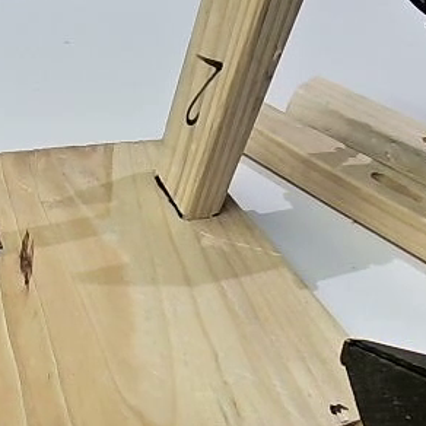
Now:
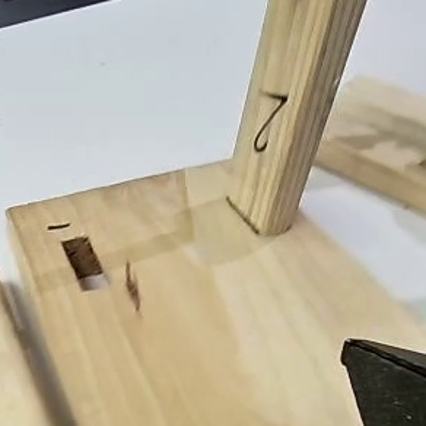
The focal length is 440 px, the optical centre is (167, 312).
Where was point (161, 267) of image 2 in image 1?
[64, 240]
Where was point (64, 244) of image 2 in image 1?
out of view
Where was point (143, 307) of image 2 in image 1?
[34, 280]
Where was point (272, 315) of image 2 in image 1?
[179, 304]
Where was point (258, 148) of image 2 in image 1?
[190, 120]
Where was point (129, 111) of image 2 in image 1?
[80, 88]
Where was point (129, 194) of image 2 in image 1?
[48, 163]
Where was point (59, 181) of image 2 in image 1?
out of view
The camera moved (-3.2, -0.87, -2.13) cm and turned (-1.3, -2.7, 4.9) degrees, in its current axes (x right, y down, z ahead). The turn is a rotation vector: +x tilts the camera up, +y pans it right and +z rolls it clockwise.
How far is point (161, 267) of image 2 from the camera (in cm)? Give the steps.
Same point in image 1: (64, 240)
Lens distortion: small
Corrected for the turn = (64, 240) rotated by (1.3, 2.7, -4.9) degrees = (79, 239)
Shift in x = 79 - 161 = -82 px
Pixels from centre = 79 - 167 = -88 px
Depth = (focal length * move right - pixels from centre * move ahead) / shift = (440 * (-3.2) - (-88) * (-2.13)) / (-82) = (-1408 - 187.44) / (-82) = -1595.44 / (-82) = 19.5 cm
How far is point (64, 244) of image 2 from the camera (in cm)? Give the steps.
Same point in image 1: out of view, so can't triangulate
Depth by eye ~ 20.8 cm
